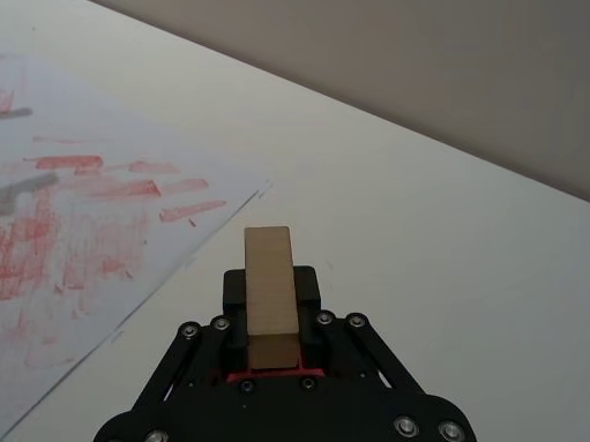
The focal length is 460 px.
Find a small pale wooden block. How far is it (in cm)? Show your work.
Pixel: (270, 292)
Edges: (269, 226), (274, 368)
Size in pixels = √((274 − 269)² + (368 − 226)²) = 142 px
Actual size ≈ 4.8 cm
Depth = focal length × actual size ÷ size in pixels = 460 × 4.8 ÷ 142 = 15.5 cm
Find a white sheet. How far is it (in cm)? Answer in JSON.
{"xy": [17, 223], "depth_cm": 25.4}
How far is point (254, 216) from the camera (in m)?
0.277
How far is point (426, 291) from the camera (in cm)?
25.0
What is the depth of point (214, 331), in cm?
14.1
